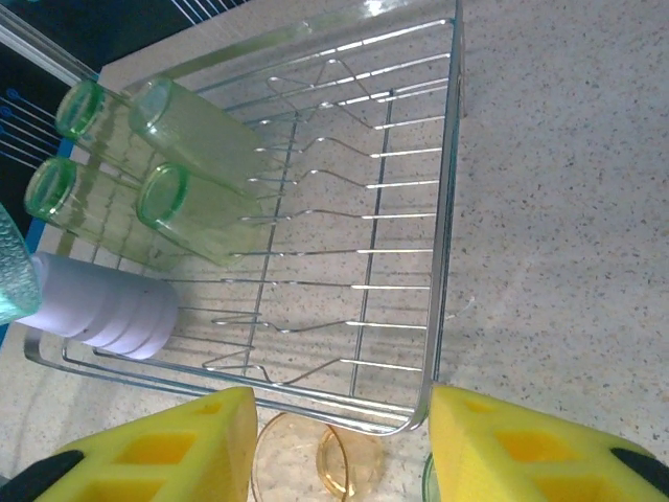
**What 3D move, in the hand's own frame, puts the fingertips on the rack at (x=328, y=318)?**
Left 0.9 centimeters, down 14.2 centimeters, forward 23.8 centimeters.

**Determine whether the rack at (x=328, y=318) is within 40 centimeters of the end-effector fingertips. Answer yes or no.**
Yes.

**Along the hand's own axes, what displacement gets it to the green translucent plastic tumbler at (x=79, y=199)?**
Left 23.1 centimeters, down 4.3 centimeters, forward 27.8 centimeters.

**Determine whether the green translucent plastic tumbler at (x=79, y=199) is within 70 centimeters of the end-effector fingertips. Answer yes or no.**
Yes.

